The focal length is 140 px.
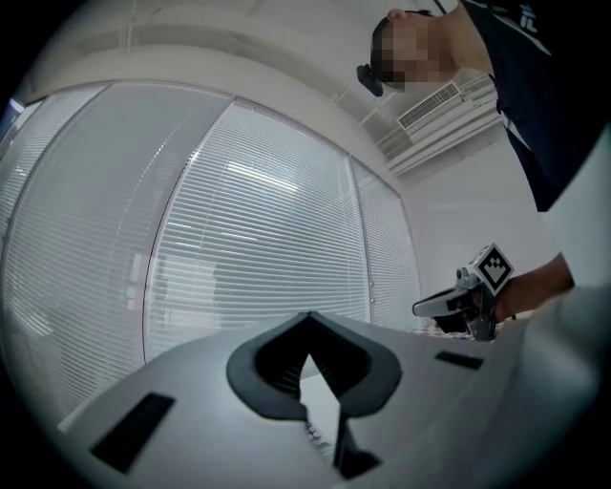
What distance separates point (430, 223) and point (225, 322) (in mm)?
2308

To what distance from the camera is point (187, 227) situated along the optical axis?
1.360 ft

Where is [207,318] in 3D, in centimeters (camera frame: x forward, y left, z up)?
(38.0, 31.6, -23.9)

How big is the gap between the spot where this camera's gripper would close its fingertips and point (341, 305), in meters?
0.676

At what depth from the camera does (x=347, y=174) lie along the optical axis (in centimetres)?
108.6

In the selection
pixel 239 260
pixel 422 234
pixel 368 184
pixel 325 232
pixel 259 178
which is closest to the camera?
pixel 239 260

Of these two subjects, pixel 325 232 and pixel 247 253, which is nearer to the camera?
pixel 247 253

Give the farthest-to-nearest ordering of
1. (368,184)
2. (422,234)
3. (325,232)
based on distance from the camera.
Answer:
(422,234) → (368,184) → (325,232)

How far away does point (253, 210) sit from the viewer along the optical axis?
22.57 inches

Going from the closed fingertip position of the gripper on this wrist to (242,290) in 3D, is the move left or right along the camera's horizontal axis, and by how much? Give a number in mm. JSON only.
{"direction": "left", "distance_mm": 230}

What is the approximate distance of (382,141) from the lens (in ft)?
6.074

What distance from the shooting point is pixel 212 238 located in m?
0.458

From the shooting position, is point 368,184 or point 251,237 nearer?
point 251,237

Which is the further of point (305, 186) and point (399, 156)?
point (399, 156)

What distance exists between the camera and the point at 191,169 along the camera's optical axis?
1.492 ft

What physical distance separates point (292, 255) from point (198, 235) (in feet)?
1.242

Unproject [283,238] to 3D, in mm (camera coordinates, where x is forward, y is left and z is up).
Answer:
(620, 99, 26)

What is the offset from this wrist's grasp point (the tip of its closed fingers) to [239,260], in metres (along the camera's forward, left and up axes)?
(0.383, 0.249, -0.004)

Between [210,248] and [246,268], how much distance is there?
14.7 cm

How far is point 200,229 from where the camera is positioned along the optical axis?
0.441m

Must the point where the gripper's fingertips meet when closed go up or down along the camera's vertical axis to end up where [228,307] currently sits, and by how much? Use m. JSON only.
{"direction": "down", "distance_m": 0.158}

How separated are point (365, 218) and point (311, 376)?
3.392 ft

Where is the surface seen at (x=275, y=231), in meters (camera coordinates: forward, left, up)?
(0.607, 0.130, 0.055)

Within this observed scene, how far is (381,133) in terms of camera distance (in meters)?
1.867

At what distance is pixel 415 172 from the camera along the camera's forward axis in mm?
1783

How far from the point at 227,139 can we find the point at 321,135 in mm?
786

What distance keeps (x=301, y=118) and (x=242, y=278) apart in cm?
125.4
